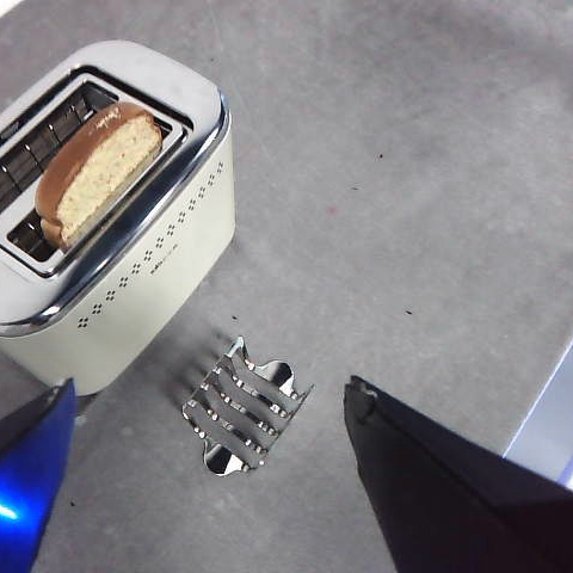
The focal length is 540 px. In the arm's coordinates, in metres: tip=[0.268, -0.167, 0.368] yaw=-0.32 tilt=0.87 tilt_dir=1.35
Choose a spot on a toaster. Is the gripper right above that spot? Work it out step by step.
Toaster: pixel (142, 269)
Spot straight below the gripper: (261, 533)
Gap right in the picture ≈ -0.074 m
Gap up in the picture ≈ 0.165 m
Picture right, in the arm's axes = (cos(yaw), sin(yaw)) = (cos(-0.32), sin(-0.32)) = (0.949, -0.315)
Picture up, in the arm's axes = (-sin(yaw), cos(yaw)) = (0.315, 0.949)
Move = gap right · picture right + gap up · picture up = -0.074 · (0.949, -0.315) + 0.165 · (0.315, 0.949) = (-0.018, 0.180) m
Goal = tip + move = (0.268, -0.167) + (-0.018, 0.180) = (0.250, 0.013) m
Length of the move = √((-0.018)² + 0.180²) = 0.181 m
Lined up (within 0.02 m)? 0.181 ≥ 0.02, so no
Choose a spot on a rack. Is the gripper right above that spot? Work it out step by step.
Rack: pixel (244, 406)
Spot straight below the gripper: (261, 533)
Gap right in the picture ≈ -0.010 m
Gap up in the picture ≈ 0.103 m
Picture right, in the arm's axes = (cos(yaw), sin(yaw)) = (cos(-0.32), sin(-0.32)) = (0.949, -0.315)
Picture up, in the arm's axes = (-sin(yaw), cos(yaw)) = (0.315, 0.949)
Move = gap right · picture right + gap up · picture up = -0.010 · (0.949, -0.315) + 0.103 · (0.315, 0.949) = (0.023, 0.101) m
Goal = tip + move = (0.268, -0.167) + (0.023, 0.101) = (0.291, -0.066) m
Length of the move = √(0.023² + 0.101²) = 0.104 m
Lined up (within 0.02 m)? 0.104 ≥ 0.02, so no
